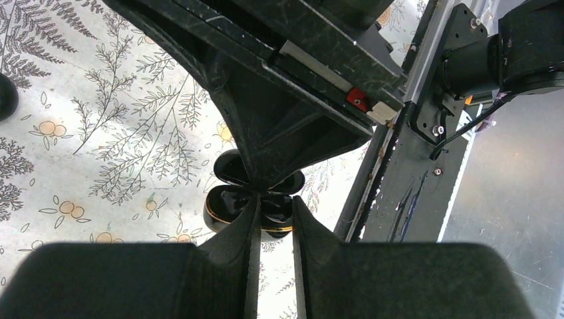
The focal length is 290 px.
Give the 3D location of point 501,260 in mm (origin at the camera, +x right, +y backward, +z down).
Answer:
(26, -34, 12)

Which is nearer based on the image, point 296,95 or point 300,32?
point 300,32

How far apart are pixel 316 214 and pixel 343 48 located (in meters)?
0.241

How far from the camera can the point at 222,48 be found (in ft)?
0.281

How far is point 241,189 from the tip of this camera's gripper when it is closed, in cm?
2.2

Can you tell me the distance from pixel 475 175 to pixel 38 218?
0.502m

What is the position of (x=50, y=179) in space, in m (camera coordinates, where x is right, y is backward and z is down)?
(-0.173, -0.211, 0.013)

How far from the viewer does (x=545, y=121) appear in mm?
489

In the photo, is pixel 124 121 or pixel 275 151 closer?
pixel 275 151

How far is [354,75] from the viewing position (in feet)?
0.284

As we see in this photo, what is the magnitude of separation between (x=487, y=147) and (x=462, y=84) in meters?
0.133

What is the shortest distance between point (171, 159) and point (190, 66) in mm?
167

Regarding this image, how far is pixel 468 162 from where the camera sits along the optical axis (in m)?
0.403

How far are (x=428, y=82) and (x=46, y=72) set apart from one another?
396mm

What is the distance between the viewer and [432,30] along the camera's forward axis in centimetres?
37.9

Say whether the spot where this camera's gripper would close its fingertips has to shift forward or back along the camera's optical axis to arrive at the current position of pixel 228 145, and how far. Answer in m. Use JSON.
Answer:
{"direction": "forward", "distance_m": 0.117}

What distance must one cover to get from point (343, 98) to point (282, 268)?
0.228 meters

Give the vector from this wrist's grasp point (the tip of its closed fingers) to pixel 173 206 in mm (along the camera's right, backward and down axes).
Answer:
(-92, -97, 19)

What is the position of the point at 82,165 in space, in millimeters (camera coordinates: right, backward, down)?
(-155, -219, 3)

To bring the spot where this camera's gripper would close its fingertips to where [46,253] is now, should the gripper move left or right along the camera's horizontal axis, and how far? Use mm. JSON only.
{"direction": "left", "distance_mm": 26}

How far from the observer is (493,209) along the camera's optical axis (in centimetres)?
42.8

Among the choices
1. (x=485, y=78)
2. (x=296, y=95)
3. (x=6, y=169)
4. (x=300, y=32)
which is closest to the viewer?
(x=300, y=32)

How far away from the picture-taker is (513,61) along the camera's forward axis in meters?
0.279

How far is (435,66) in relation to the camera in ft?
1.210

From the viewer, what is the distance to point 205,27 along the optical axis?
8.1 cm

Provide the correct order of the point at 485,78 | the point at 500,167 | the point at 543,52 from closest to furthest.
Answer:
the point at 543,52 < the point at 485,78 < the point at 500,167

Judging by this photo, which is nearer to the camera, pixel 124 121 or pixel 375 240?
pixel 124 121
